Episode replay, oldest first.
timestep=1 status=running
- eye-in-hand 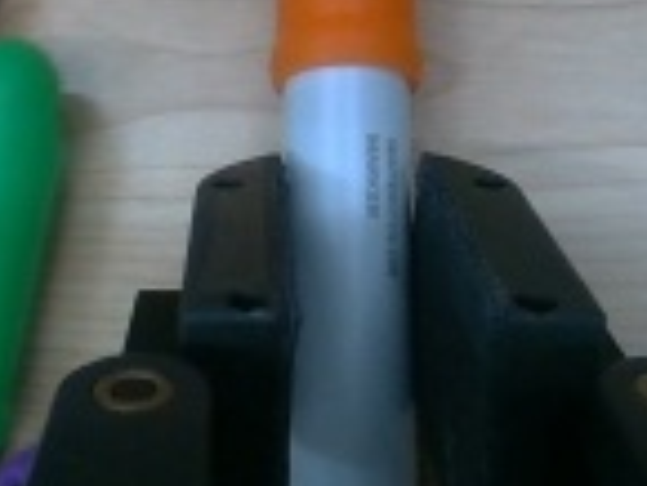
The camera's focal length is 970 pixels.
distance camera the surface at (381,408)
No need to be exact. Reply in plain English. The estimated depth of the surface at (381,408) from the camera is 0.09 m.
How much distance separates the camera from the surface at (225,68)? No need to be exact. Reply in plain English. Seen from the camera, the surface at (225,68) lies at a depth of 0.12 m.
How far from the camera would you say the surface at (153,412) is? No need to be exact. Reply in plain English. From where the picture was taken, the surface at (153,412) is about 0.07 m away.
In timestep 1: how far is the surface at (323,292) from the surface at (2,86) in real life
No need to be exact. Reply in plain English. The distance from the surface at (2,86) to the surface at (323,292) is 0.05 m.
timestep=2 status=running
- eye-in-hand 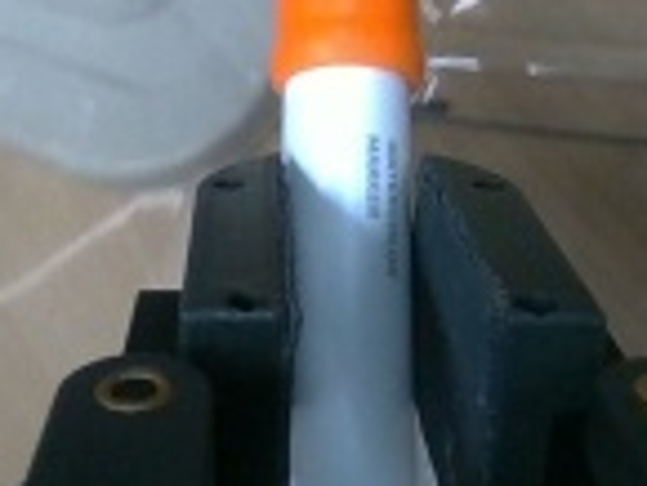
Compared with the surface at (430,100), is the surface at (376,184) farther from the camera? no
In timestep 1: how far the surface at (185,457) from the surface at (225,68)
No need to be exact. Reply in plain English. As the crow flies, the surface at (185,457) to the surface at (225,68) is 0.07 m.
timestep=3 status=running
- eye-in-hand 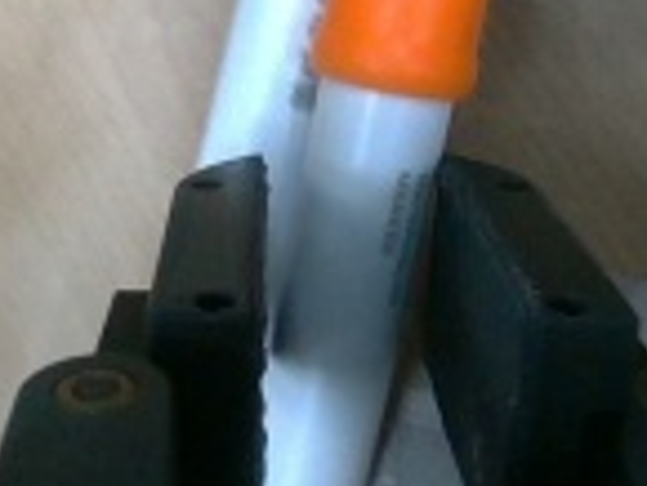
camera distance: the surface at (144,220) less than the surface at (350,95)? no
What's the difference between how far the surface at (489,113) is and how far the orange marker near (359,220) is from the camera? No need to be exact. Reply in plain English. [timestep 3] The distance from the camera to the surface at (489,113) exceeds that to the orange marker near (359,220) by 0.03 m.
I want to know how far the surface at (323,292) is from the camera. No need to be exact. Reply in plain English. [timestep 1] The distance between the lens and the surface at (323,292) is 0.09 m.
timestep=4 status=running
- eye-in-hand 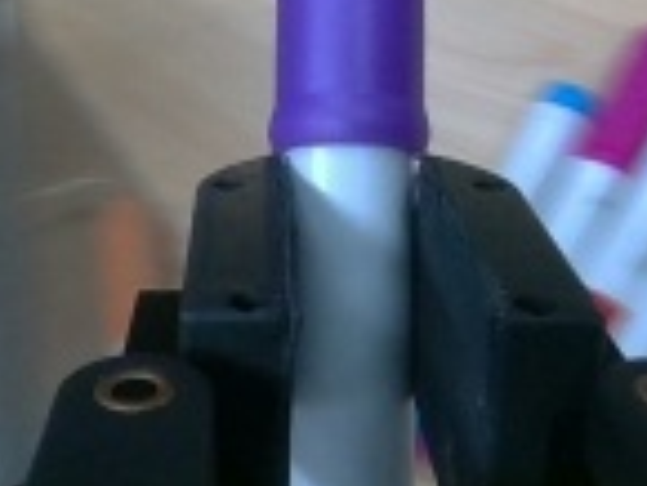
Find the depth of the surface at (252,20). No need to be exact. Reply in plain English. The depth at the surface at (252,20) is 0.32 m.
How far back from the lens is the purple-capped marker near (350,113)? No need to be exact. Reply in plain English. The camera is separated from the purple-capped marker near (350,113) by 0.10 m.
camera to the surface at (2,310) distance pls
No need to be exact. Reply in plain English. In camera coordinates, the surface at (2,310) has a depth of 0.17 m.
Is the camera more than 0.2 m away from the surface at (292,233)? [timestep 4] no
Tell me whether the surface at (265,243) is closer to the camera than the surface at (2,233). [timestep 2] yes
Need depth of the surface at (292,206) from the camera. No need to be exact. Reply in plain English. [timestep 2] From the lens, the surface at (292,206) is about 0.10 m away.
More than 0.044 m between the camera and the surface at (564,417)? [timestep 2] yes
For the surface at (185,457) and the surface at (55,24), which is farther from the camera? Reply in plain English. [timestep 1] Of the pair the surface at (185,457) and the surface at (55,24), the one farther out is the surface at (55,24).
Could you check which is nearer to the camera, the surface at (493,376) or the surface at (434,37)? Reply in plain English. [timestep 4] From the camera's viewpoint, the closer of the surface at (493,376) and the surface at (434,37) is the surface at (493,376).
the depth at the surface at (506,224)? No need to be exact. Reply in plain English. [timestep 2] The distance between the lens and the surface at (506,224) is 0.09 m.
